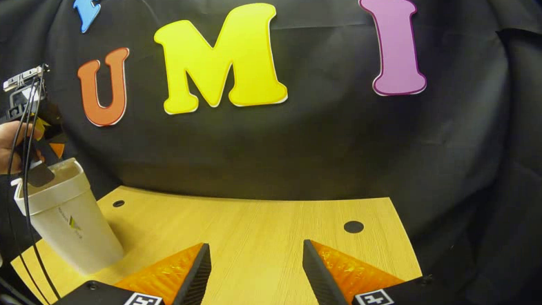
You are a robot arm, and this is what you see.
Does the camera see the spot at pixel (232, 287) from a shorter distance than the spot at pixel (412, 172)? True or false? true
How far from the camera would you say the spot at pixel (188, 47) is (inches)? 19.7 inches
Depth-wise, the spot at pixel (123, 208) or the spot at pixel (347, 9): which comes first? the spot at pixel (347, 9)
The spot at pixel (206, 106) or the spot at pixel (291, 250): which one is farther away from the camera? the spot at pixel (206, 106)
The spot at pixel (188, 47) to the spot at pixel (206, 106), how far (inches)? 7.7 inches
The spot at pixel (232, 287) is how far from the spot at pixel (123, 208) (inches)? 21.7 inches
